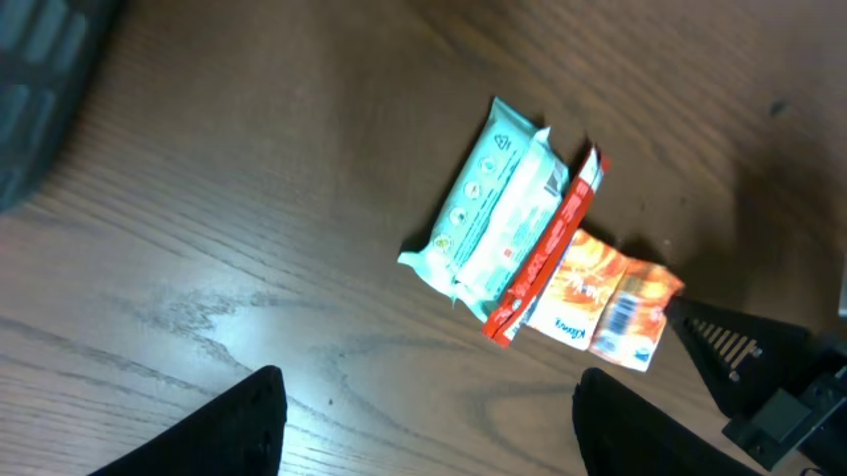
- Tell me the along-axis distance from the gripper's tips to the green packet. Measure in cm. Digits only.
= 18.7
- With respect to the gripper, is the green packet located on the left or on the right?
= right
